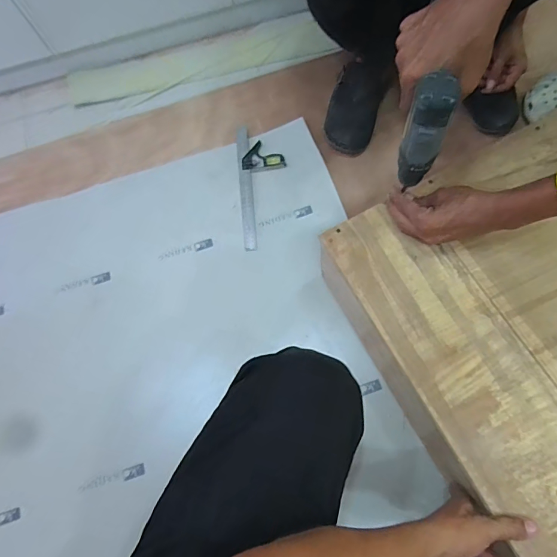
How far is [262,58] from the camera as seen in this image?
1.093m

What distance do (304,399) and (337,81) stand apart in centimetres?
74.2

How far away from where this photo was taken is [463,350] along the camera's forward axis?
0.558m

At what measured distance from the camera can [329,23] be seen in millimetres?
653

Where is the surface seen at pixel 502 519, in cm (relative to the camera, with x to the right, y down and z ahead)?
(27.0, 28.8, 47.5)

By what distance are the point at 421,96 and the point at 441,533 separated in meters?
0.481

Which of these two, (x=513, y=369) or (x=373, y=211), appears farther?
(x=373, y=211)

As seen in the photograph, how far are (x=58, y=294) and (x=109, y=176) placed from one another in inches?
11.20

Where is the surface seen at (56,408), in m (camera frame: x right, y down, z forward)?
(-0.432, 0.254, 0.816)

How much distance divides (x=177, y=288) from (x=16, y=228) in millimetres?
367

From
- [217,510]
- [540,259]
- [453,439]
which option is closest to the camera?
[217,510]

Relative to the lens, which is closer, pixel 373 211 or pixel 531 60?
pixel 373 211

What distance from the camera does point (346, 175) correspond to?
876 millimetres

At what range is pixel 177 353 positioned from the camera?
2.792ft

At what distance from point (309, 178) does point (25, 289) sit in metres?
0.641

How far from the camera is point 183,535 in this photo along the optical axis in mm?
377

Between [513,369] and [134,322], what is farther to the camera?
[134,322]

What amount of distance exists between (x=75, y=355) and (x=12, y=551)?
33.6cm

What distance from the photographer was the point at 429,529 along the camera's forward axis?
1.498ft

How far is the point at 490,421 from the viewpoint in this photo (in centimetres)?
52.4

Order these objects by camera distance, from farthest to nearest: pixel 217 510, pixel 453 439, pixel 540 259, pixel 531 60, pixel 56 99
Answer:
pixel 56 99 → pixel 531 60 → pixel 540 259 → pixel 453 439 → pixel 217 510

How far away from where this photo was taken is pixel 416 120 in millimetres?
431

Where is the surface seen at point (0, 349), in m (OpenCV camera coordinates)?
(-0.564, 0.143, 0.854)
